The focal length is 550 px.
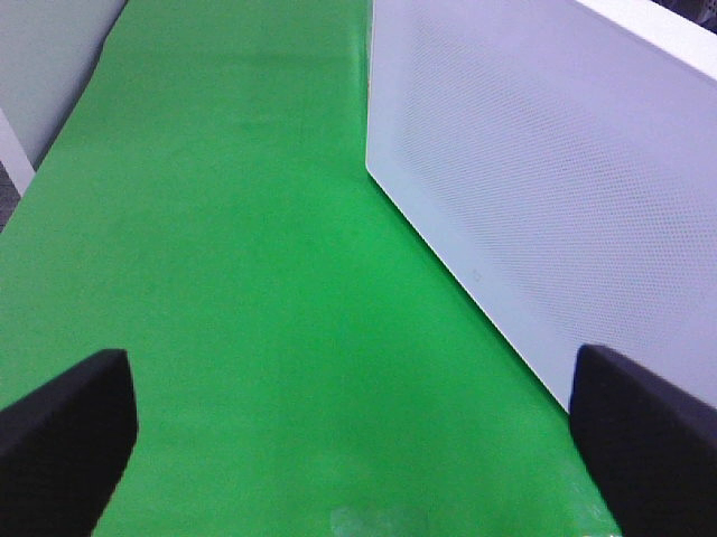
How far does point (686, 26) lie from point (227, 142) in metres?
0.430

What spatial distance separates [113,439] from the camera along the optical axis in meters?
0.110

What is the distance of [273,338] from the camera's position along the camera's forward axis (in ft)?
1.350

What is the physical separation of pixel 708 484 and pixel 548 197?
24.1 centimetres

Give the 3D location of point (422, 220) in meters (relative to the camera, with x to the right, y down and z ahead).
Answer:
(0.054, -0.019, 0.450)

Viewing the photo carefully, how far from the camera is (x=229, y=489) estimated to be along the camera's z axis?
34.1cm

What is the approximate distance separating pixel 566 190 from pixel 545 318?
0.094 meters

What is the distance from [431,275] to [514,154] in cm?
15.3

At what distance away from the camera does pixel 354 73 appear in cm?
64.8

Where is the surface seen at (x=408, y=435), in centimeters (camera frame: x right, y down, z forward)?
(3.4, 12.5, 36.1)

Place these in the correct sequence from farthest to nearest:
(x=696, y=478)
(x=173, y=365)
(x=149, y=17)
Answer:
(x=149, y=17) → (x=173, y=365) → (x=696, y=478)

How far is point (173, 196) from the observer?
0.515 metres

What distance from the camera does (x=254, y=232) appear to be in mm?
484

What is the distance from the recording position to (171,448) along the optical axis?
35.9 centimetres

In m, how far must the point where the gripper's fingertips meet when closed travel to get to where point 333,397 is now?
0.270

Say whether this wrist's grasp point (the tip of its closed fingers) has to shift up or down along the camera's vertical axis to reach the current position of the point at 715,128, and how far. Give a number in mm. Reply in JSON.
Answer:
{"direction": "up", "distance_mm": 76}

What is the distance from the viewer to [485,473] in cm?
34.5

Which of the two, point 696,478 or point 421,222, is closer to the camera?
point 696,478

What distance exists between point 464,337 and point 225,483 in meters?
0.191

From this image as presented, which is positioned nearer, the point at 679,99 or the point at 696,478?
the point at 696,478

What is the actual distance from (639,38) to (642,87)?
0.020 meters

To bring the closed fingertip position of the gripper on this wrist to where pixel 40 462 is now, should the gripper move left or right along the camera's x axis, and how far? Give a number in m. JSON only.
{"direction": "left", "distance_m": 0.049}

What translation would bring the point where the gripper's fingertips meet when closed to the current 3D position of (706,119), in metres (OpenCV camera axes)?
(0.133, -0.079, 0.092)

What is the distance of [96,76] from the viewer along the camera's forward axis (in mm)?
652

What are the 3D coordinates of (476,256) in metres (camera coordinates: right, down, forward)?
(0.086, 0.009, 0.396)

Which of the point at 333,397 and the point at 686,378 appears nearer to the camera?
the point at 686,378

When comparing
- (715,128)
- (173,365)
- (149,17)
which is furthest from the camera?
(149,17)
